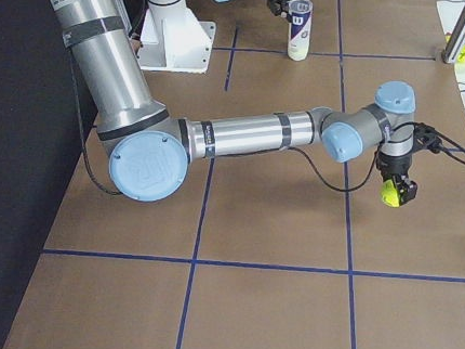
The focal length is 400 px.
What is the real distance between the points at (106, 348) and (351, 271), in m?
0.606
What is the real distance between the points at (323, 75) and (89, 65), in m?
0.950
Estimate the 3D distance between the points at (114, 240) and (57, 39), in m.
0.618
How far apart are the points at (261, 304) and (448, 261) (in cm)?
49.1
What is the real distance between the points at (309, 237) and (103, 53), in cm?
69.8
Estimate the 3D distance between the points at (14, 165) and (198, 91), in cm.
58.1
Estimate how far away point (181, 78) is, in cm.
139.7
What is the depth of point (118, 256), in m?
1.032
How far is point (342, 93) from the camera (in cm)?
135.4
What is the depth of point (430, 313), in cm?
95.4
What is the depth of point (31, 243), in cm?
114.7
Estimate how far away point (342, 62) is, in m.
1.448
